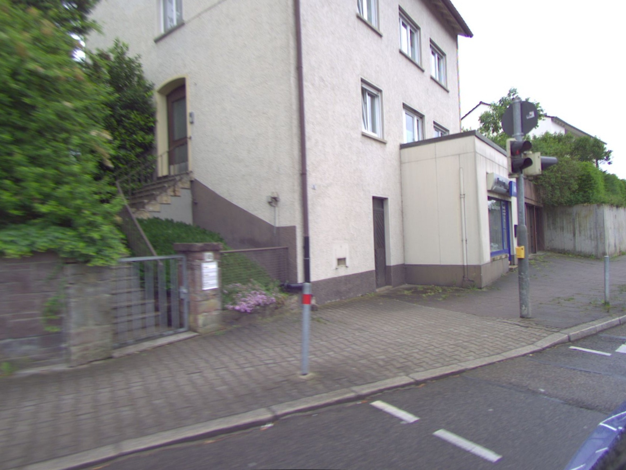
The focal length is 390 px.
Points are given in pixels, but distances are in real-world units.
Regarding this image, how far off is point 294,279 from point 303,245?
639 millimetres

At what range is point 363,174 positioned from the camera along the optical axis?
9389mm

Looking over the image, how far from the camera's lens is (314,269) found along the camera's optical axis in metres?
7.71

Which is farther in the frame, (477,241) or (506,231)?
(506,231)

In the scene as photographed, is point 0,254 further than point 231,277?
No

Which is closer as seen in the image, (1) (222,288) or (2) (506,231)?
(1) (222,288)

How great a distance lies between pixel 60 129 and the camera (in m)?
4.59

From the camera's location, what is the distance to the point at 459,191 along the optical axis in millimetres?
10319

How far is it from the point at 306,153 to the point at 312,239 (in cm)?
163

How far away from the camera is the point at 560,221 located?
21013 mm

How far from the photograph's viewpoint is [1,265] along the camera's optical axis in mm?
3886

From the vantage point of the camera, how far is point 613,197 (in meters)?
20.5

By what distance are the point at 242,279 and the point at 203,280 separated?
4.65 feet

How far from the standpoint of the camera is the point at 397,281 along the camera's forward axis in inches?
419

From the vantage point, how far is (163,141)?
10.2 m

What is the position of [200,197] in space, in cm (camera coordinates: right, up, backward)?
(-266, 86, -904)

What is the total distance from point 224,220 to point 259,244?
1160 millimetres

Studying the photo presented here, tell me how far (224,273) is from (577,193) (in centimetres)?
2059

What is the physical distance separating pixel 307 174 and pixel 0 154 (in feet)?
15.6

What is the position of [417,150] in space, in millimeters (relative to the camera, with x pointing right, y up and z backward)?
(2906, 2274, -10956)

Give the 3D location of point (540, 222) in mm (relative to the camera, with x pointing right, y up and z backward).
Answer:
(12162, 635, -21220)

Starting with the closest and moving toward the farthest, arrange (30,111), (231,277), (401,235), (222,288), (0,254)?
(0,254) < (30,111) < (222,288) < (231,277) < (401,235)

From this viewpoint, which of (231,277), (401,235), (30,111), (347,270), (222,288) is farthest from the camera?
(401,235)
